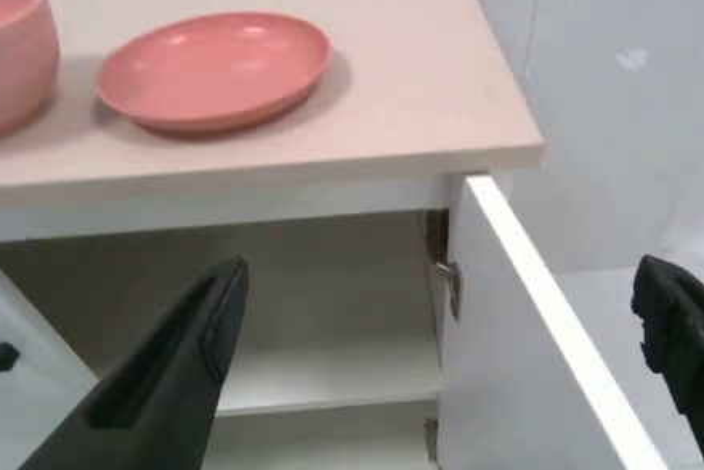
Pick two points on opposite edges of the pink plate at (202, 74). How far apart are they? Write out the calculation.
True size ≈ 16.4 cm
Edge pixels: (98, 90), (330, 56)
Size in pixels = √((330 - 98)² + (90 - 56)²) = 234 px
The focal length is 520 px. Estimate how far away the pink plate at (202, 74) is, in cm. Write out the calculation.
Depth = focal length × true size / size in pixels = 520 × 16.4 / 234 = 36.4 cm
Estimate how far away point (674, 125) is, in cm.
102.0
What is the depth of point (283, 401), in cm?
60.4
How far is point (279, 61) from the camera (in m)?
0.40
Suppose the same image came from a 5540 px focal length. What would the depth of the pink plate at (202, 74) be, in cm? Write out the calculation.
Depth = focal length × true size / size in pixels = 5540 × 16.4 / 234 = 388.3 cm
